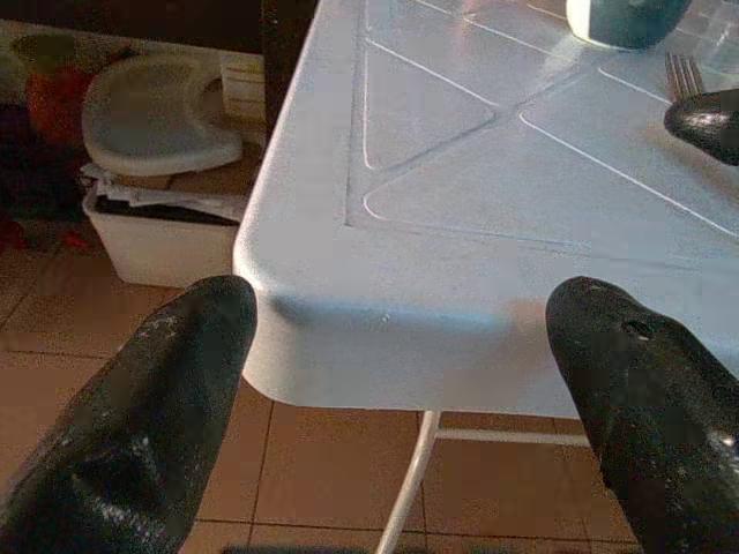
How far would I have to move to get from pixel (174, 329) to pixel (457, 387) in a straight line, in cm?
About 8.5 centimetres.
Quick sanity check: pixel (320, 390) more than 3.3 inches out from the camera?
Yes.
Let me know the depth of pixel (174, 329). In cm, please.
About 7.3 centimetres.
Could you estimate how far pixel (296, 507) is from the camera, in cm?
About 75.7 centimetres.
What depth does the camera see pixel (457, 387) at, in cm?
About 13.3 centimetres.
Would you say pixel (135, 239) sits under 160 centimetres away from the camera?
Yes.
